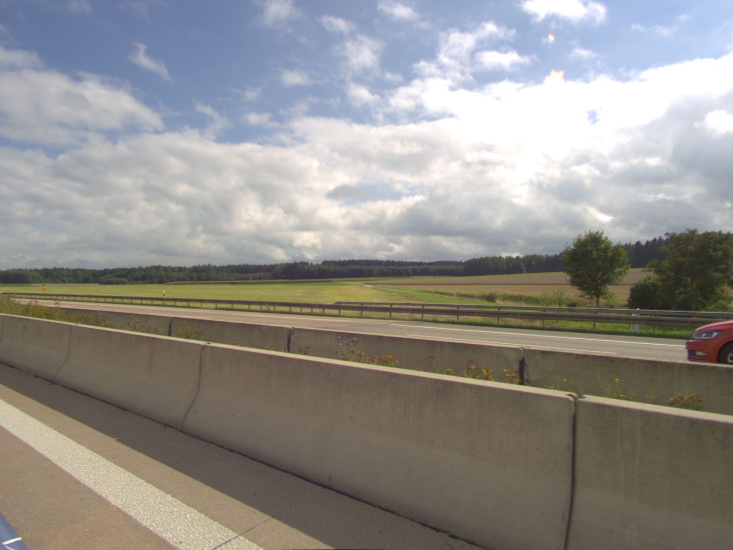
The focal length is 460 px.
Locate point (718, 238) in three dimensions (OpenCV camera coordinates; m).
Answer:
(25.03, -2.57, 34.31)

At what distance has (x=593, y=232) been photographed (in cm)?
4321

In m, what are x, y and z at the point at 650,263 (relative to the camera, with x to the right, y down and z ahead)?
(21.20, -0.86, 35.76)

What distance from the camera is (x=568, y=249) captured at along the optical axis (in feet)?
145

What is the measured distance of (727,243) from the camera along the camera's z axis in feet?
111

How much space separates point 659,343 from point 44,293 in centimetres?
7042

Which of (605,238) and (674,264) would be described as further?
(605,238)

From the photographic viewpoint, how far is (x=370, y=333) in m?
15.7

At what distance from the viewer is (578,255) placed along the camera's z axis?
43128 mm

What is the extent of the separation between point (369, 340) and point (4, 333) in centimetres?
867

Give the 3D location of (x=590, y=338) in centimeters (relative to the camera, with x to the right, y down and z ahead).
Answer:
(751, 210, 1592)

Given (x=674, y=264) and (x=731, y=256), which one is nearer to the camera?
(x=731, y=256)

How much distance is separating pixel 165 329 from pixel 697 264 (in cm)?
3709

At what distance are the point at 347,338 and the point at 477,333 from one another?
18.3 ft

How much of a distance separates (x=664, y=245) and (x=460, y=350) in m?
32.1

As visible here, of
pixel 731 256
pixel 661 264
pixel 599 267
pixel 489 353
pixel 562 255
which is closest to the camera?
pixel 489 353

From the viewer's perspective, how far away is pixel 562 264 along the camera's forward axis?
44874mm

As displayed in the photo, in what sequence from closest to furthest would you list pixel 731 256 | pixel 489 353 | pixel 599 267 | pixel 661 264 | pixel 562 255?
pixel 489 353, pixel 731 256, pixel 661 264, pixel 599 267, pixel 562 255

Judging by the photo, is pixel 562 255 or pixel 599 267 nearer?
pixel 599 267

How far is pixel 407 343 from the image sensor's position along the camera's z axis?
12740 mm

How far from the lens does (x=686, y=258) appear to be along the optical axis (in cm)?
3348

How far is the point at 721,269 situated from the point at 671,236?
159 inches

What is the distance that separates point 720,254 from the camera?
32.7 metres
